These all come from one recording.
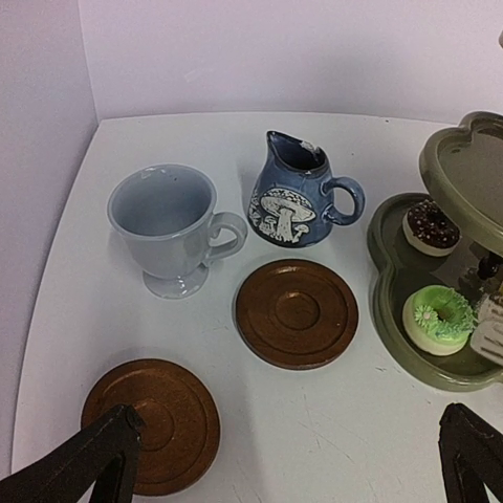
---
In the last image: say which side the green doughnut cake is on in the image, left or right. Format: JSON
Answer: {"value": "right"}
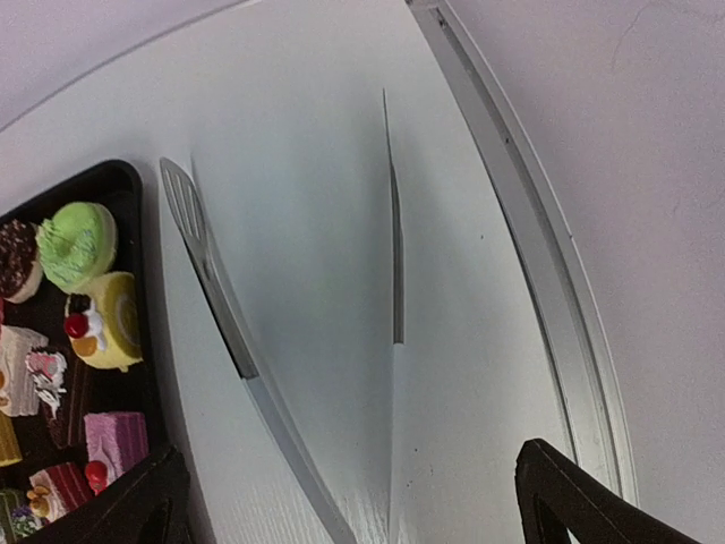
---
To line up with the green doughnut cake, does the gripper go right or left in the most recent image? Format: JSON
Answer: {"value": "left"}
